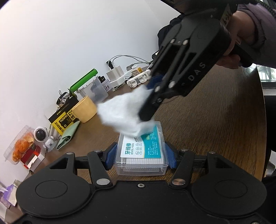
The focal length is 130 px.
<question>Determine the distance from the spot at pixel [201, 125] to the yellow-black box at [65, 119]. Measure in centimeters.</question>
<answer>About 63.0 centimeters, straight-line.</answer>
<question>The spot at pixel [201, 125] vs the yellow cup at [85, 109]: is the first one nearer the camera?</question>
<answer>Yes.</answer>
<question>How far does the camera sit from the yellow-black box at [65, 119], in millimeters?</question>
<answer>Depth: 580 millimeters.</answer>
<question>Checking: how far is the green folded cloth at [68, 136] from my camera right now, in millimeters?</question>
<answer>Around 427 millimeters.</answer>
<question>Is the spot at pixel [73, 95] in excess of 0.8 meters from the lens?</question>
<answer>No.</answer>
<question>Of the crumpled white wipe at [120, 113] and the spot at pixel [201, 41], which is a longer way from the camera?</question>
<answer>The crumpled white wipe at [120, 113] is deeper.</answer>
